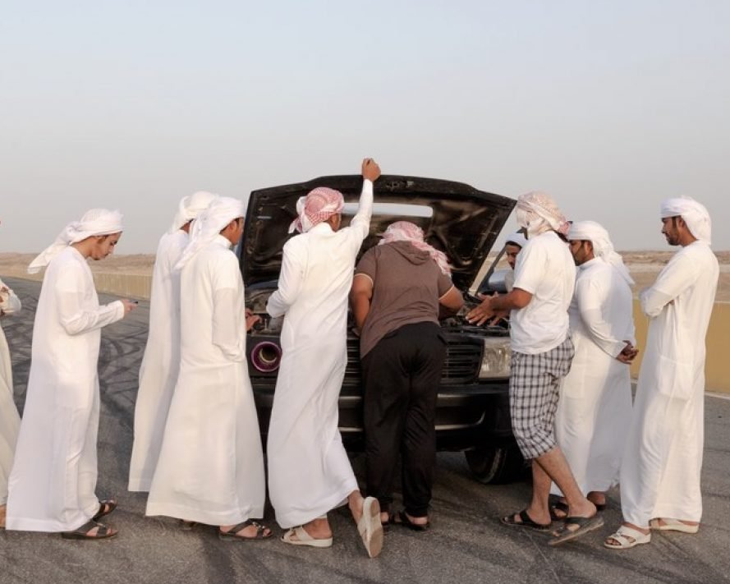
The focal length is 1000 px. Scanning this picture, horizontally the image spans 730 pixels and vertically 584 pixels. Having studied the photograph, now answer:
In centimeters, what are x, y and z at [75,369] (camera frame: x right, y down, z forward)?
(-153, 41, 522)

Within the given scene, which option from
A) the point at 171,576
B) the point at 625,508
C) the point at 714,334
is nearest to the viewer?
the point at 171,576

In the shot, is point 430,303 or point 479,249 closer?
point 430,303

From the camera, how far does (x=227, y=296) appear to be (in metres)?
5.21

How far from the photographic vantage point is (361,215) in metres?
5.34

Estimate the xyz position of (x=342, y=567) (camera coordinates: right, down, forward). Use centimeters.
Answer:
(-11, 132, 477)

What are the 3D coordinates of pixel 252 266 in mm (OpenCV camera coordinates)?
(-798, -180, 7039)

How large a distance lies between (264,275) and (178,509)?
2.32 m

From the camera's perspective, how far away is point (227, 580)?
4.50 metres

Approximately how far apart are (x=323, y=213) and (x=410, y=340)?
82 centimetres

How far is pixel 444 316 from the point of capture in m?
5.75

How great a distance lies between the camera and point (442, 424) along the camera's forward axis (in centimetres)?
583

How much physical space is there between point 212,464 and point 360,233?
146 cm

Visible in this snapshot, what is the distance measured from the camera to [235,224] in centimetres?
533

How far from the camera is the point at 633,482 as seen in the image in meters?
5.38

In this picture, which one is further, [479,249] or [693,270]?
[479,249]

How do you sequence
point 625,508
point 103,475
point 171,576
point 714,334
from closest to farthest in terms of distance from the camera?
1. point 171,576
2. point 625,508
3. point 103,475
4. point 714,334

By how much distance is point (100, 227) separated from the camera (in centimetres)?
524

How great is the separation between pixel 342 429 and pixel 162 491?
105cm

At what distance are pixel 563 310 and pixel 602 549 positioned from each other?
1.26 metres

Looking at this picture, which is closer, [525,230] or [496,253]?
[525,230]

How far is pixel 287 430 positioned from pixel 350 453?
1.89m

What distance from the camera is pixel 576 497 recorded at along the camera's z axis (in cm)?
529
